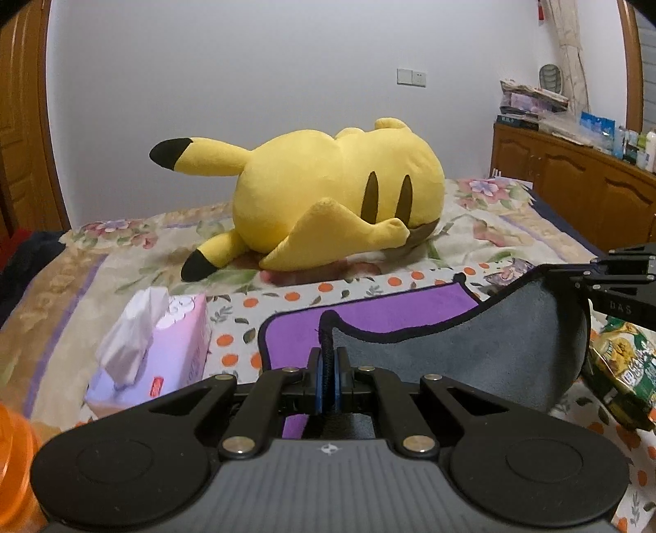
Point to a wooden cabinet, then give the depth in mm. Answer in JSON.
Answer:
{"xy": [574, 180], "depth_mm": 1036}

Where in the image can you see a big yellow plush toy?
(328, 197)

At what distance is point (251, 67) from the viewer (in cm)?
113.4

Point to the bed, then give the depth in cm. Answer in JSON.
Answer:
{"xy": [372, 281], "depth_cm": 43.8}

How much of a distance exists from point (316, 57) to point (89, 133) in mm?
1222

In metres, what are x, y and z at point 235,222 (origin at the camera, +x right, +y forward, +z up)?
(-0.160, 0.487, 0.102)

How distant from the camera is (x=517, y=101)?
1.287m

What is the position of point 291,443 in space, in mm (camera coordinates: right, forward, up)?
(-9, 61, -35)

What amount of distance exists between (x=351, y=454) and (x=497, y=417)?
39mm

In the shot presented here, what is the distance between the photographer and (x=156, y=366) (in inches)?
8.67

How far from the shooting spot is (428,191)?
0.488 metres

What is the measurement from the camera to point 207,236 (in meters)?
0.632

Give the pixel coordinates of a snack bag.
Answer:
(623,369)

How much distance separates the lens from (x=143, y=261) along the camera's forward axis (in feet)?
1.757

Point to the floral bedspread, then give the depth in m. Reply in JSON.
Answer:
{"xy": [492, 221], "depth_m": 0.688}

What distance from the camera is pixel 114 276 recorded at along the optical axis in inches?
18.61

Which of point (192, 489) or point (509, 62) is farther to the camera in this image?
point (509, 62)

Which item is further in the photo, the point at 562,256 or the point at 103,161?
the point at 103,161

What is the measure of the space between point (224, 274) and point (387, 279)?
26.9 cm

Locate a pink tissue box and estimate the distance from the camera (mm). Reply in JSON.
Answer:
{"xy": [163, 349], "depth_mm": 238}

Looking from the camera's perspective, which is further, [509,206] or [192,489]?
[509,206]

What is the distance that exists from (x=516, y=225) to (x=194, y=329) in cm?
76.6

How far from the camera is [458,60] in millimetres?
1267
